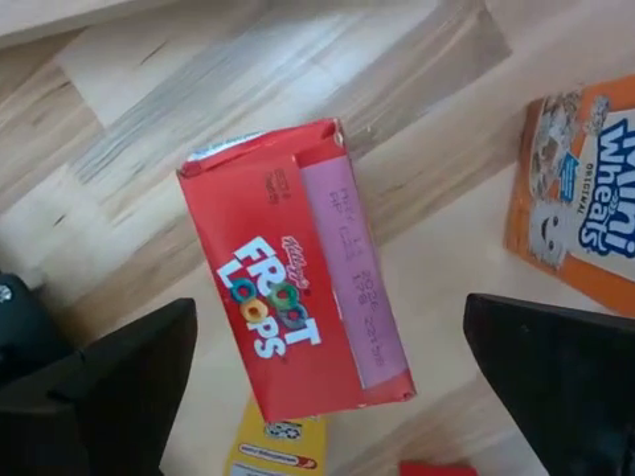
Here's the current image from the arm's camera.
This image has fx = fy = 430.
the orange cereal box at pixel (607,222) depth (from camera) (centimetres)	14
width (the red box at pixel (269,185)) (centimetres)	4
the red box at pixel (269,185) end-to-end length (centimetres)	7
